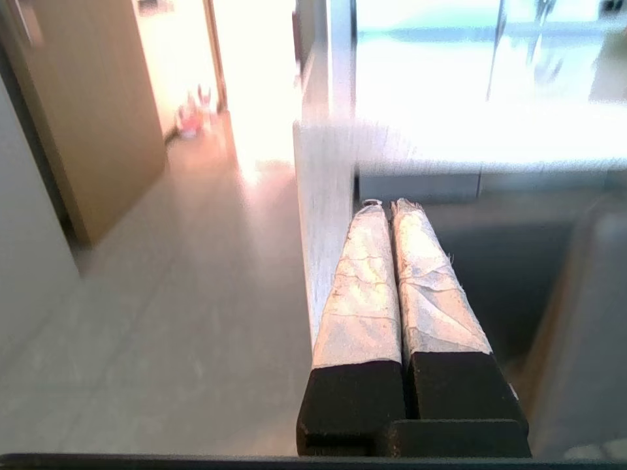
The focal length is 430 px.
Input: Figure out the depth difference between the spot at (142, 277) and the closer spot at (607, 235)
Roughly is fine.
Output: Roughly 147 cm.
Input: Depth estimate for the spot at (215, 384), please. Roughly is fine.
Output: Roughly 125 cm.
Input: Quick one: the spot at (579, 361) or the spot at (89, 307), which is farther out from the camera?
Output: The spot at (89, 307).
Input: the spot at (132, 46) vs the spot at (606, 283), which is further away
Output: The spot at (132, 46).
